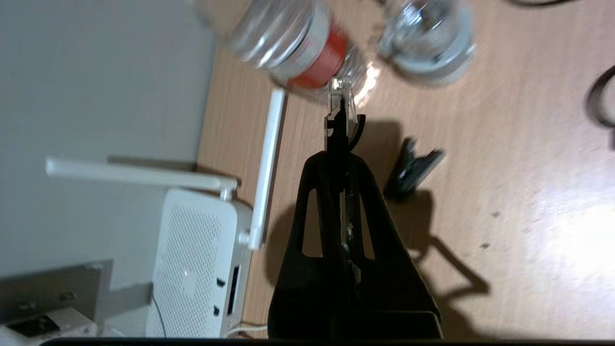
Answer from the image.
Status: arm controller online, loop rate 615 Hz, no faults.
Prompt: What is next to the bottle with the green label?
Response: The bottle's label is red and white, not green; a clear glass-like object is next to it.

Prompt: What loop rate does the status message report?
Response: The reported loop rate is 615 Hz.

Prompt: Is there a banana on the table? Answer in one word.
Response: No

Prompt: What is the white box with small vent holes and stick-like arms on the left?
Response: It looks like a Wi-Fi router with antennas.

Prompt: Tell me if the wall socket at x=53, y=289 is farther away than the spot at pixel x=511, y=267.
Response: yep

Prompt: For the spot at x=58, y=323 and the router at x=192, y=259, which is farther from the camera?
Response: the router

